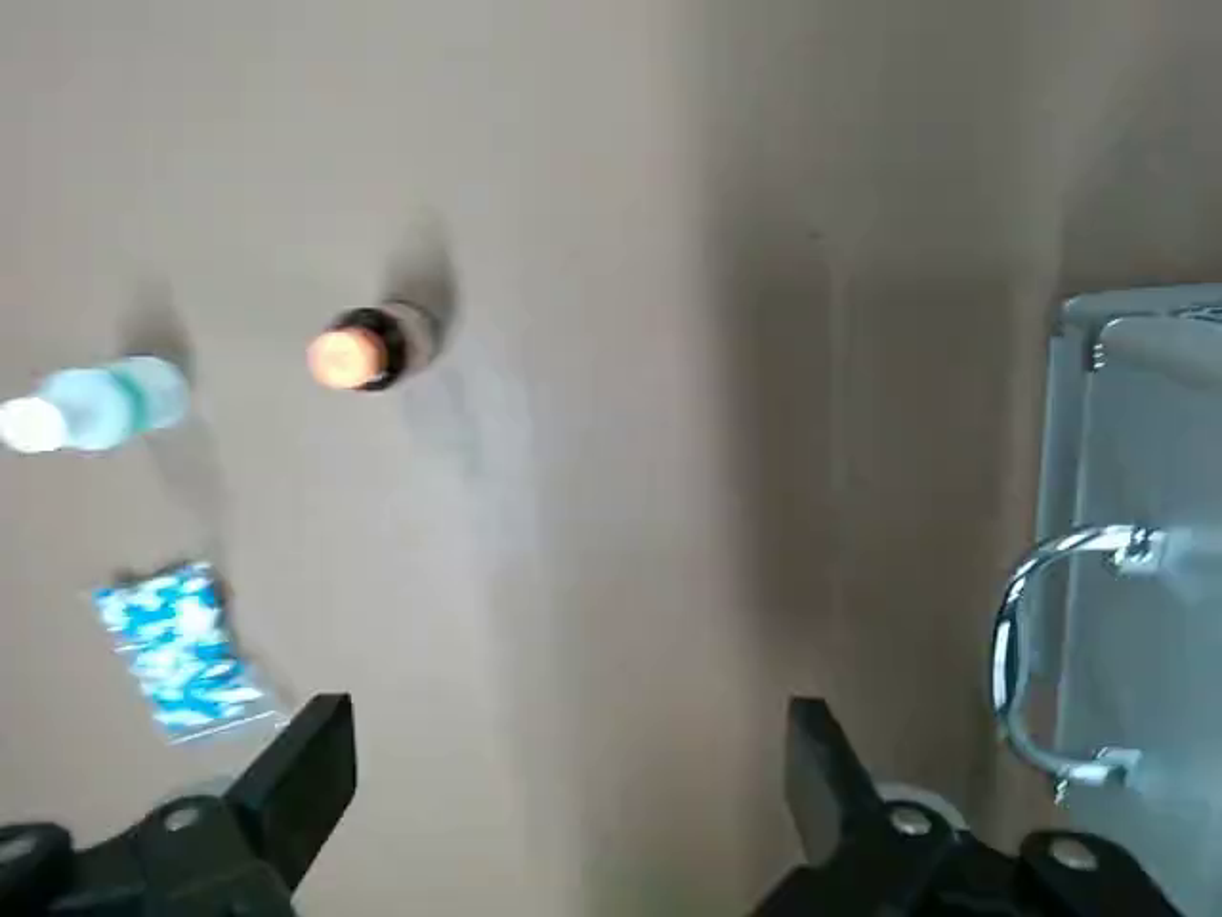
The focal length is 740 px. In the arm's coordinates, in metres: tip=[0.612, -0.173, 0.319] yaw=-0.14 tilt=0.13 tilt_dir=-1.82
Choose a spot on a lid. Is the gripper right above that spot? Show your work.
Lid: pixel (31, 421)
Going straight down, the gripper lands at: (617, 421)
Gap right in the image ≈ -0.300 m
Gap up in the image ≈ 0.017 m
Image right, in the arm's axes = (cos(yaw), sin(yaw)) = (cos(-0.14), sin(-0.14)) = (0.990, -0.140)
Image up, in the arm's axes = (-sin(yaw), cos(yaw)) = (0.140, 0.990)
Move = gap right × image right + gap up × image up = -0.300 × (0.990, -0.140) + 0.017 × (0.140, 0.990) = (-0.295, 0.059) m
Target = tip + move = (0.612, -0.173) + (-0.295, 0.059) = (0.317, -0.114) m
Length of the move = √((-0.295)² + 0.059²) = 0.301 m
Lined up (within 0.02 m)? 0.301 ≥ 0.02, so no
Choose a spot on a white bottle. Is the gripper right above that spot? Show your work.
White bottle: pixel (90, 409)
Going straight down, the gripper lands at: (617, 421)
Gap right in the image ≈ -0.285 m
Gap up in the image ≈ 0.019 m
Image right, in the arm's axes = (cos(yaw), sin(yaw)) = (cos(-0.14), sin(-0.14)) = (0.990, -0.140)
Image up, in the arm's axes = (-sin(yaw), cos(yaw)) = (0.140, 0.990)
Move = gap right × image right + gap up × image up = -0.285 × (0.990, -0.140) + 0.019 × (0.140, 0.990) = (-0.279, 0.059) m
Target = tip + move = (0.612, -0.173) + (-0.279, 0.059) = (0.333, -0.114) m
Length of the move = √((-0.279)² + 0.059²) = 0.285 m
Lined up (within 0.02 m)? 0.285 ≥ 0.02, so no
